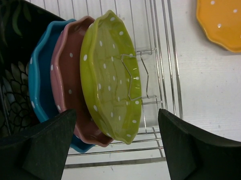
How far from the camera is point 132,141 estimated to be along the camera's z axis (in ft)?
1.14

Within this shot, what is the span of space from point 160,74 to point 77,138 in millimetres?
214

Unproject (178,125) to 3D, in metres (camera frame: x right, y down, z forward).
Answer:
(0.036, 0.022, 0.097)

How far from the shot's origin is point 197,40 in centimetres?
32.6

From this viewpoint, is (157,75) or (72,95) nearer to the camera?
(72,95)

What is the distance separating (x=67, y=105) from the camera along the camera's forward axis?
0.17m

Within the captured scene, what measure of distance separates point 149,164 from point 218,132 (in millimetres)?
166

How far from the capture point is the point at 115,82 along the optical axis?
0.24 meters

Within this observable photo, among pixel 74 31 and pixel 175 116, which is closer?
pixel 175 116

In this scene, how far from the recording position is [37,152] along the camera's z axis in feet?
0.28

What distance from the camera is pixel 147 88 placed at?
342 mm

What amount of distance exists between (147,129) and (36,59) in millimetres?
262

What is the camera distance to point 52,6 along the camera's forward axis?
350mm

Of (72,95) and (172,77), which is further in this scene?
(172,77)

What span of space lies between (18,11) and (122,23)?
138 millimetres

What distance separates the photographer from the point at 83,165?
14.37 inches

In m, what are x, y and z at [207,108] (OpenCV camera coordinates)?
(0.184, 0.038, 0.331)
